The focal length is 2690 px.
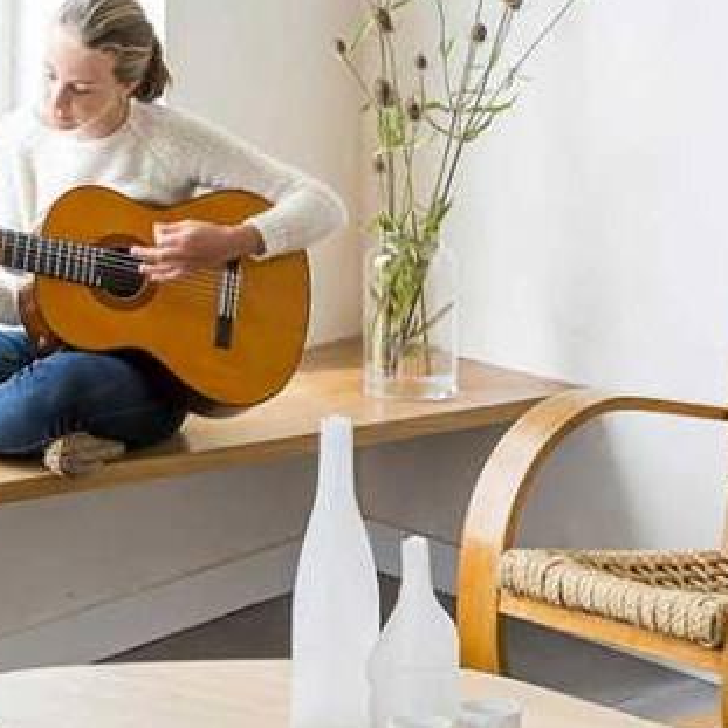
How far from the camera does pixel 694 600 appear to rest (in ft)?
11.9

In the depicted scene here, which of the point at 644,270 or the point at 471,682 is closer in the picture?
the point at 471,682

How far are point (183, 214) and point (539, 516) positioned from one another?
3.43 ft

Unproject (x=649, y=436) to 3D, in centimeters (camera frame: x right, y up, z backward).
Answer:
(48, -12, -456)

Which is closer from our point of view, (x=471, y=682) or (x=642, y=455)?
(x=471, y=682)

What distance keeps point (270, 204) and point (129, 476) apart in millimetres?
478

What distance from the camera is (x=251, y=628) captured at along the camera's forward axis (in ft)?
15.5

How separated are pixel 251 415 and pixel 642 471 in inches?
26.8

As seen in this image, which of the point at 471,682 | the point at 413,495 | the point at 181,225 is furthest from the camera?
the point at 413,495

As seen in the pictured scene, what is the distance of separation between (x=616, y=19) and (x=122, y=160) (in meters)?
0.90

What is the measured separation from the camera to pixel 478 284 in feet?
15.7

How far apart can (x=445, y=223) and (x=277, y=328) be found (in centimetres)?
71

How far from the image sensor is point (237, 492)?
15.9ft

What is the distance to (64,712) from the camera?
2.94 m

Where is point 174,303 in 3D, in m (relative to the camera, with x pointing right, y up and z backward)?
(-0.29, 0.09, -4.07)

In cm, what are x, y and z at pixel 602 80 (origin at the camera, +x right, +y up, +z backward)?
(40, 47, -450)

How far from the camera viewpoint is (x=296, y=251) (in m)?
4.18

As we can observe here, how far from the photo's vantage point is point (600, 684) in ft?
14.6

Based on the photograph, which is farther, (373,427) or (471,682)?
(373,427)

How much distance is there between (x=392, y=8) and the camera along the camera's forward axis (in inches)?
191

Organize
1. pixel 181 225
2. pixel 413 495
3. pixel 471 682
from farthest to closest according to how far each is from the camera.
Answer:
1. pixel 413 495
2. pixel 181 225
3. pixel 471 682

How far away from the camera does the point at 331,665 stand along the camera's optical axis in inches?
115

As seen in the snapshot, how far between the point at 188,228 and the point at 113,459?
37 centimetres
